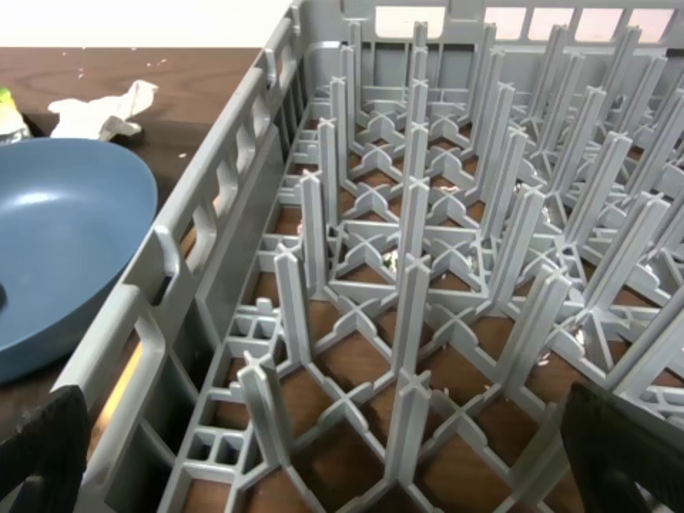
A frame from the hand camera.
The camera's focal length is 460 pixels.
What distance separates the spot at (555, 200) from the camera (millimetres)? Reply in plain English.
The spot at (555, 200) has a depth from the camera of 325 mm.
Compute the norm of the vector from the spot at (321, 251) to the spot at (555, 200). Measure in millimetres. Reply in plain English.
In the real scene, the spot at (321, 251) and the spot at (555, 200) are separated by 178 mm, point to point.
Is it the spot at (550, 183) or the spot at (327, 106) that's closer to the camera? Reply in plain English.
Of the spot at (550, 183) and the spot at (327, 106), the camera is closer to the spot at (550, 183).
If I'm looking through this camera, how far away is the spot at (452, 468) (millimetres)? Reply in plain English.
By my estimate, the spot at (452, 468) is 211 mm from the camera.
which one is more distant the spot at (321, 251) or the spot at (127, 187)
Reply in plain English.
Depth comparison of the spot at (321, 251) and the spot at (127, 187): the farther is the spot at (127, 187).
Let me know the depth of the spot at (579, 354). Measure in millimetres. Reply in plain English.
The spot at (579, 354) lies at roughly 238 mm from the camera.
